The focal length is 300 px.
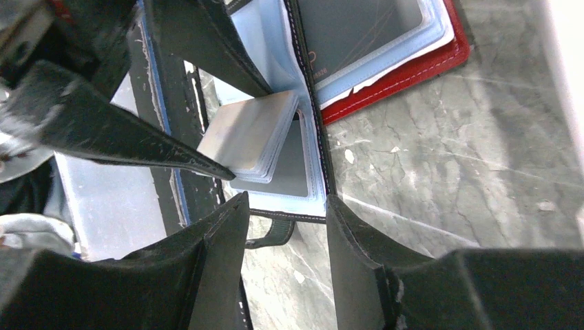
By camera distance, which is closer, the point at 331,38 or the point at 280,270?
the point at 331,38

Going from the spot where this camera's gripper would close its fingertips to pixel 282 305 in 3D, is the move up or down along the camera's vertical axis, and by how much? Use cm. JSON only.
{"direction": "down", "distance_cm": 9.9}

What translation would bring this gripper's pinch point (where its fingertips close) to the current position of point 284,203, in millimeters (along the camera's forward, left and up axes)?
(56, 3, -9)

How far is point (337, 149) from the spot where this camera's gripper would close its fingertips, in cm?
5.4

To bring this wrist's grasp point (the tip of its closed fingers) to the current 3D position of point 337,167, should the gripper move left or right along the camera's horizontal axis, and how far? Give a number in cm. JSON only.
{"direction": "right", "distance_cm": 3.1}

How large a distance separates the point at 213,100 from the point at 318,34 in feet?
0.403

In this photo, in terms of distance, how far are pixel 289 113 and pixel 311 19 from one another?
5.4cm

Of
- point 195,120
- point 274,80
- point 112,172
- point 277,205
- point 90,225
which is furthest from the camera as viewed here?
point 90,225

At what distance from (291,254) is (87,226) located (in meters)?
0.536

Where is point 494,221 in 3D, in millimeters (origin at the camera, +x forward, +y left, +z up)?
(138, -92, -27)

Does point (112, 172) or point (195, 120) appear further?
point (112, 172)

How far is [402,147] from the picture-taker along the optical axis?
159 mm

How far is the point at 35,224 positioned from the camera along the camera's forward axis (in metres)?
0.839

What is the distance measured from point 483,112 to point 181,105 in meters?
0.249

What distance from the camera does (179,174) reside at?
31.1 cm

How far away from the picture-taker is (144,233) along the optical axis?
39.3 cm

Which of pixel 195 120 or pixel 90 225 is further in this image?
pixel 90 225

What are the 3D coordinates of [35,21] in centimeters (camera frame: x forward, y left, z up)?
(8.7, 7.7, 4.2)

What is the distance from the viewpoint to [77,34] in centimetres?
10.2

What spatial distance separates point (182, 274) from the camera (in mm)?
63

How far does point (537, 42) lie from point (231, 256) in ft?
0.474

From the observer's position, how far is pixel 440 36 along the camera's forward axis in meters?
0.128

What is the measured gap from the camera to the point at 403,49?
0.455ft

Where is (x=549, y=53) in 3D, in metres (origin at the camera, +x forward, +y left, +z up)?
(0.115, -0.098, 0.043)

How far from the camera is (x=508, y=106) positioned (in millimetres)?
126

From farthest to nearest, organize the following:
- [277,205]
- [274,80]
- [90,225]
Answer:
1. [90,225]
2. [277,205]
3. [274,80]

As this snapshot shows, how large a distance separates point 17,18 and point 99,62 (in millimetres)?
44
